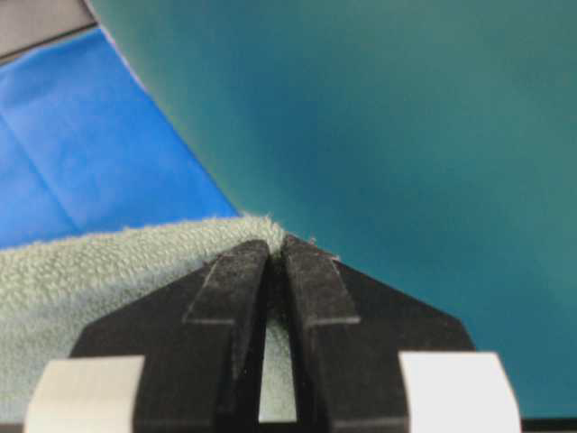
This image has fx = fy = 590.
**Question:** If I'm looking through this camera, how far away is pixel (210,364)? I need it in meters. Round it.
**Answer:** Somewhere near 0.08 meters.

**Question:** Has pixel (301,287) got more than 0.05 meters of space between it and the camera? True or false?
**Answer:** True

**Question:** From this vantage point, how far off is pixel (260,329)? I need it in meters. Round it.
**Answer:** Roughly 0.12 meters from the viewpoint.

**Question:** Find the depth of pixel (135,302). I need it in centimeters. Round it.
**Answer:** That's 10 centimeters.

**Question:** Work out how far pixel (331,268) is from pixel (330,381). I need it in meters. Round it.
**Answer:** Estimated: 0.04 meters.

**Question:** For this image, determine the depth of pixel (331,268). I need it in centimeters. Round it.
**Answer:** The depth is 12 centimeters.

